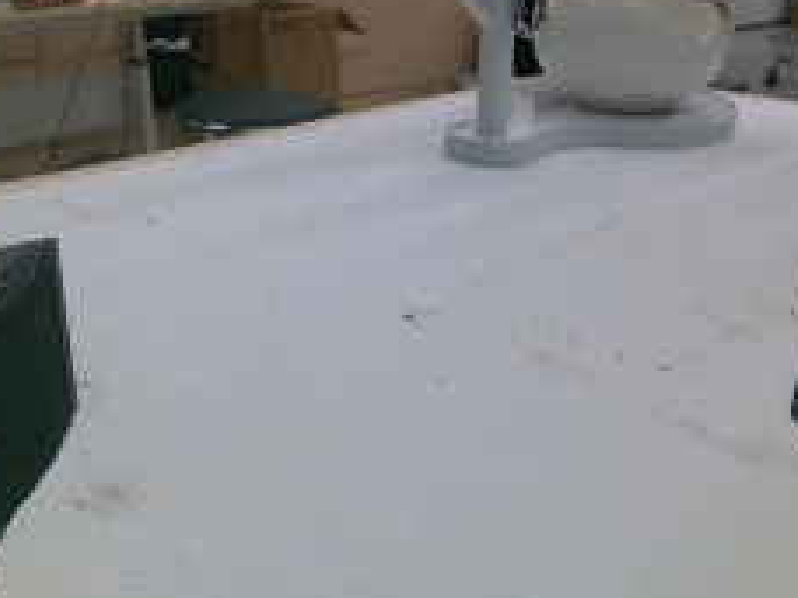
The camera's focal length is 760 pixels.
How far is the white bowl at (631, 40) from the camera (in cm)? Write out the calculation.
Physical size ≈ 11.7 cm
Opposite edges: (549, 5), (708, 78)
Size in the image = √((708 - 549)² + (78 - 5)²) = 175 px
Depth = focal length × physical size / size in the image = 760 × 11.7 / 175 = 50.8 cm
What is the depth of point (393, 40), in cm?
315.4
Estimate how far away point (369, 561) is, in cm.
17.6
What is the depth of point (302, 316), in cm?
28.8
